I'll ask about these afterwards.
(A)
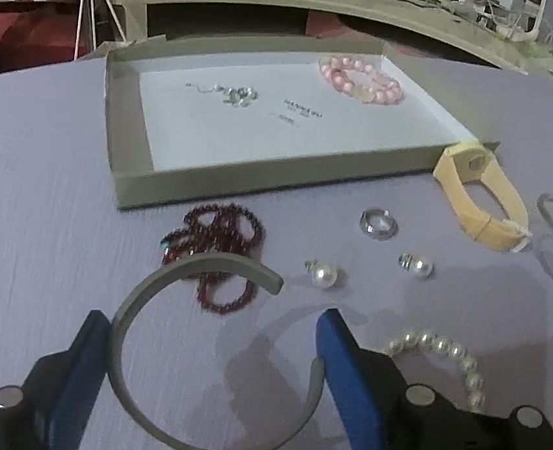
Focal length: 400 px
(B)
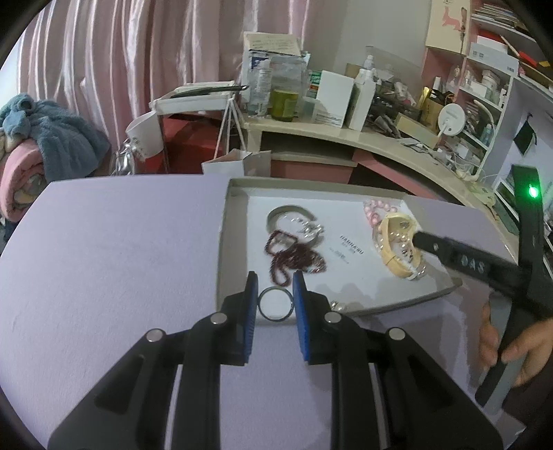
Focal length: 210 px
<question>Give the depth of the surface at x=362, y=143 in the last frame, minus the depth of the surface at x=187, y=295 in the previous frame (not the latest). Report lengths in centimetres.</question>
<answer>40.5 cm</answer>
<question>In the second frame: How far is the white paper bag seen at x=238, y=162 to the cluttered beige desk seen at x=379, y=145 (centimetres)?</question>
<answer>About 46.1 cm</answer>
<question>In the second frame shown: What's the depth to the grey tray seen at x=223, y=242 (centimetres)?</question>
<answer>About 20.7 cm</answer>
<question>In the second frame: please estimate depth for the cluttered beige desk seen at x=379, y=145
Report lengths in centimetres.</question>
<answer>About 60.8 cm</answer>
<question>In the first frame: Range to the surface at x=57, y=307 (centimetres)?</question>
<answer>About 16.7 cm</answer>
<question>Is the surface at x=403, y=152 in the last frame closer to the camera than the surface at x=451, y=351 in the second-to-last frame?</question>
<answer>No</answer>
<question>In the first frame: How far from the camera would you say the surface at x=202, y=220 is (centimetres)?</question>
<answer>About 22.0 cm</answer>
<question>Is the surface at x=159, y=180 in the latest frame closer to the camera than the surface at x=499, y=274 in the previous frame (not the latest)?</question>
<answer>No</answer>
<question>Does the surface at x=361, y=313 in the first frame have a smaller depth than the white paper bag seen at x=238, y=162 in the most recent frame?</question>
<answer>Yes</answer>
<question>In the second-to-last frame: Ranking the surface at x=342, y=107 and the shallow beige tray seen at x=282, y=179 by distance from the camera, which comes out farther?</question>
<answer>The surface at x=342, y=107</answer>
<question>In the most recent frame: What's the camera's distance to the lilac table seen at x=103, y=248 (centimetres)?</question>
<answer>About 19.6 cm</answer>
